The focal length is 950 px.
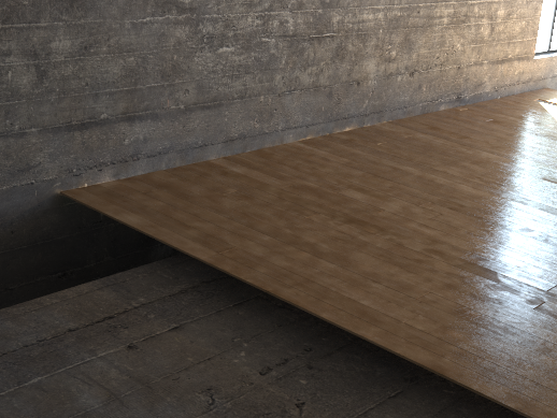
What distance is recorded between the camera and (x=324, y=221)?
336 centimetres

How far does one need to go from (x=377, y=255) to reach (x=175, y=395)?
98 centimetres

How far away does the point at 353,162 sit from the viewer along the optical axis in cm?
407

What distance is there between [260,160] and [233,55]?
0.46 metres

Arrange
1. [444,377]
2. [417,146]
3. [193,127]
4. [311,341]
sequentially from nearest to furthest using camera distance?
[444,377], [311,341], [193,127], [417,146]

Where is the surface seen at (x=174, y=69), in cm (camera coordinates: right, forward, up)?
(-40, 362, 53)

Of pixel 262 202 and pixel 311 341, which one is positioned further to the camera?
pixel 262 202

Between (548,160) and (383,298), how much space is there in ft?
6.29

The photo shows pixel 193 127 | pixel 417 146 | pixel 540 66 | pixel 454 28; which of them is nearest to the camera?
pixel 193 127

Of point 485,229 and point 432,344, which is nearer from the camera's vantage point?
point 432,344

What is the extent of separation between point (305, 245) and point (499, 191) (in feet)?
3.66

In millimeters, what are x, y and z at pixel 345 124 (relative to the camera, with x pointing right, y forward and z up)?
(323, 4548, 408)

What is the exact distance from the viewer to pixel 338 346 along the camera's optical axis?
8.82 ft

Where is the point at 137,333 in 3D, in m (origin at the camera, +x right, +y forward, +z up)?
(-0.38, 2.66, -0.33)

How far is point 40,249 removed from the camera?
3.43 meters

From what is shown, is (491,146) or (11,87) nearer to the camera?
(11,87)

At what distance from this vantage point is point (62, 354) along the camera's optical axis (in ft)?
8.30

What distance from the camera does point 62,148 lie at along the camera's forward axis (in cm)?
336

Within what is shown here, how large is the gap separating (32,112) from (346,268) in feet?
3.85

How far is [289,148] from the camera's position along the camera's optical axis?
4179mm

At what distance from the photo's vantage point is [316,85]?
4.29 metres

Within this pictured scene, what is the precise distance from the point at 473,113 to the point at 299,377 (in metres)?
3.01

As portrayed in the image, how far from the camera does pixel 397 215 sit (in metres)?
3.50
